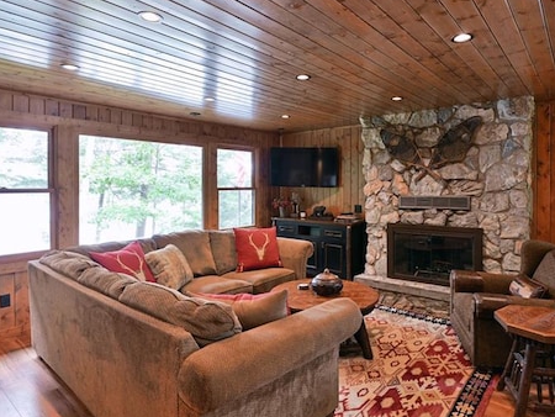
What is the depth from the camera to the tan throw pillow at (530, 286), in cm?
291.2
